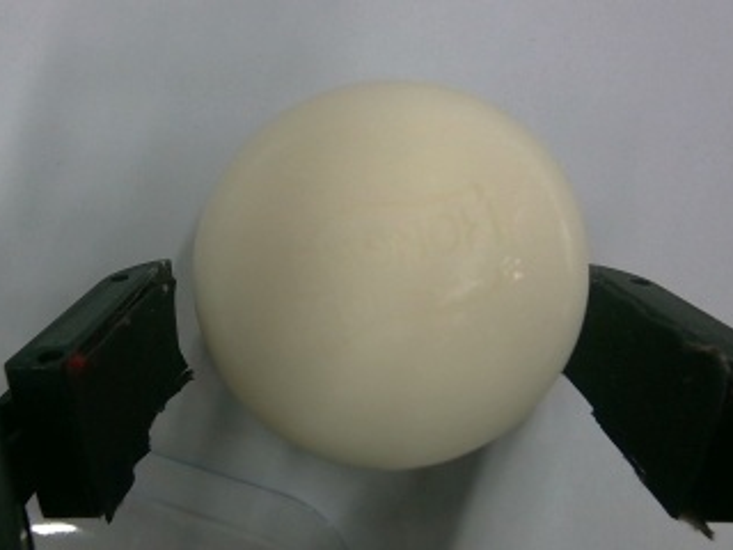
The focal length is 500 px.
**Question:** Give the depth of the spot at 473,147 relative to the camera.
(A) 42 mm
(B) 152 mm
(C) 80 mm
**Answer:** C

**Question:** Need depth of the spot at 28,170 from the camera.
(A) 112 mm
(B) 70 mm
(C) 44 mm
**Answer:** A

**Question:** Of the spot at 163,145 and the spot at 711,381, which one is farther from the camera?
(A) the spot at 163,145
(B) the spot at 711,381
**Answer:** A

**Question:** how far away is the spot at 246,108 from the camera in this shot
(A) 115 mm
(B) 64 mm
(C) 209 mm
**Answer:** A

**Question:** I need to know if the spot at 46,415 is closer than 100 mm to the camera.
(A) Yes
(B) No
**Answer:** A

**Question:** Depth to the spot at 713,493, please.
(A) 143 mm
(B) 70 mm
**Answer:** B

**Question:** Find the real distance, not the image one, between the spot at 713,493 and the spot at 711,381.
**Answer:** 16 mm

